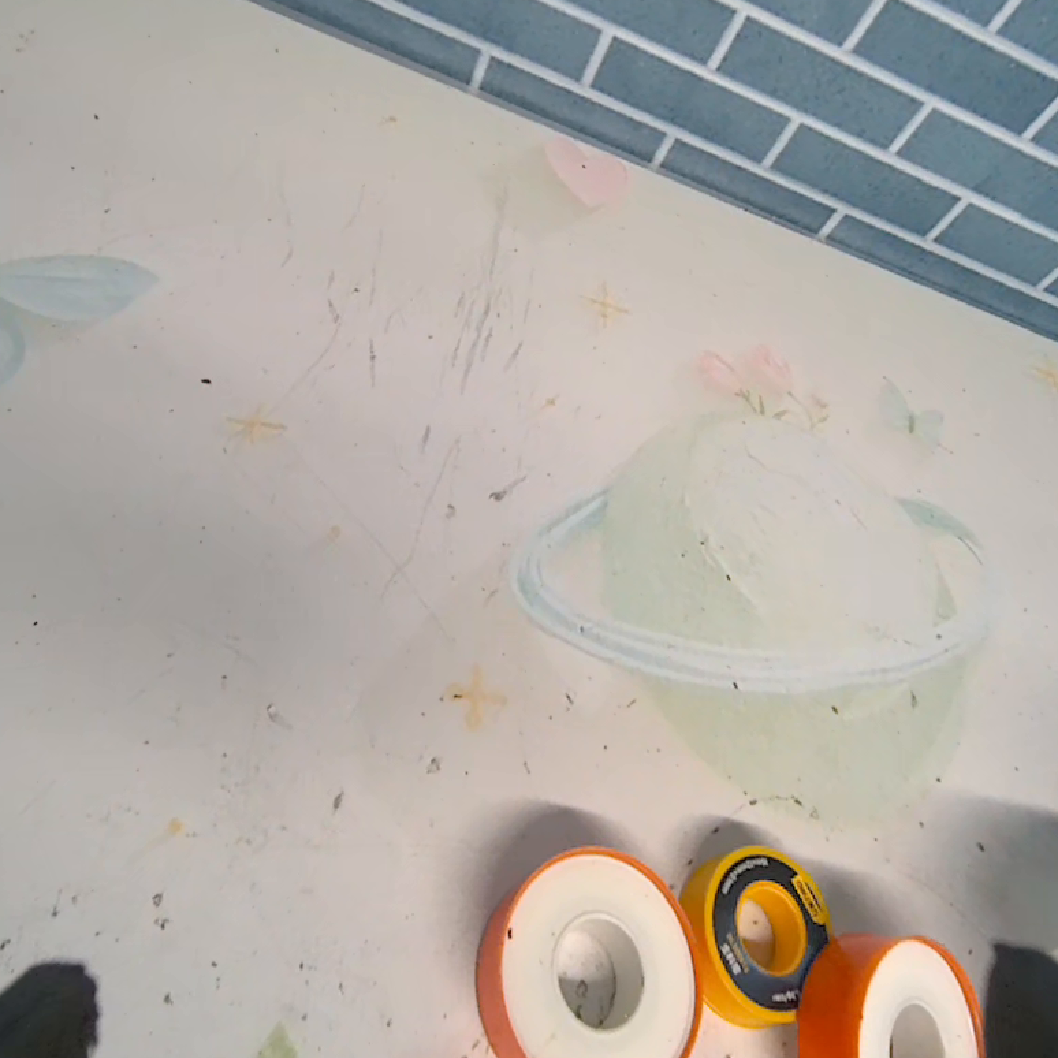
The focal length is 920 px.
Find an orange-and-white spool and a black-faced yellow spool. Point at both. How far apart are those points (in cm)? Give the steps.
Orange-and-white spool: pixel (584, 945), depth ≈ 32.8 cm
Black-faced yellow spool: pixel (748, 898), depth ≈ 35.2 cm
Gap in the image plane ≈ 6.4 cm
Depth gap = 35.2 - 32.8 = 2.4 cm
Total distance = sqrt(gap in the image plane^2 + depth gap^2) = sqrt(6.4^2 + 2.4^2) = 6.8 cm
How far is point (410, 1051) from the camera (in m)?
0.291
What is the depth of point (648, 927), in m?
0.315
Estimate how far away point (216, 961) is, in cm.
28.3
